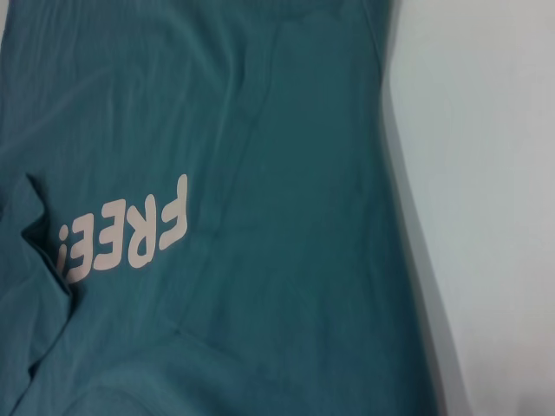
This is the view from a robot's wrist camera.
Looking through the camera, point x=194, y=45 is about 378 mm away.
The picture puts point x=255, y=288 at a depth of 279 mm.
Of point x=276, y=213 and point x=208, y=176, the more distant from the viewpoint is point x=208, y=176.
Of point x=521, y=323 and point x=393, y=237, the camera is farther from point x=393, y=237.
